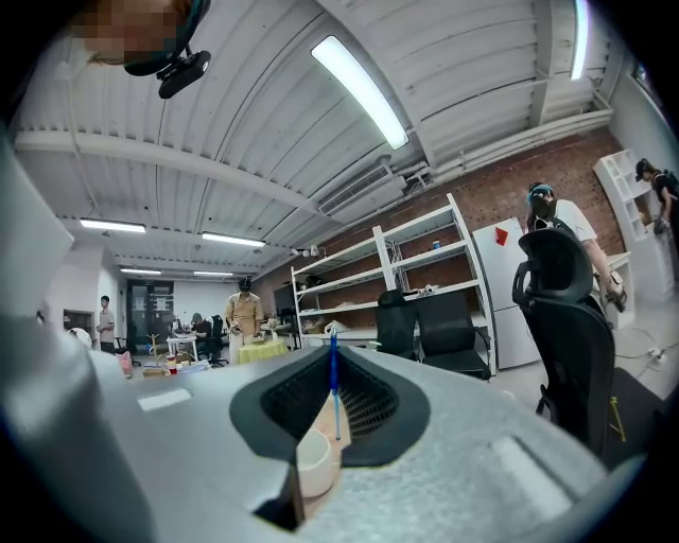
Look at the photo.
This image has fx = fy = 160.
Relative to the camera, pixel 398,172 sits at a depth of 2.0 m.
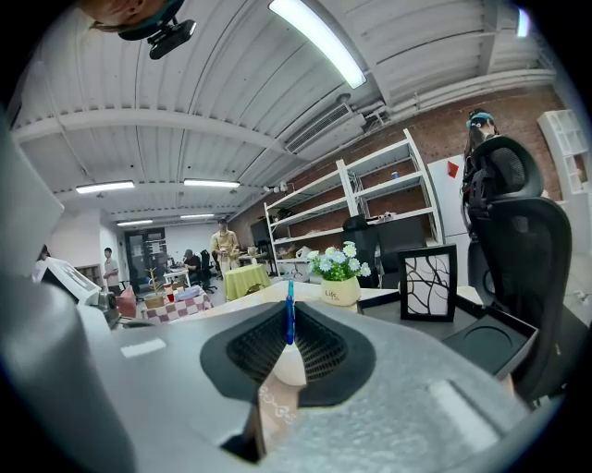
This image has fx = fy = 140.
Relative to the camera, pixel 377,273 sits at a depth of 1.1 m.
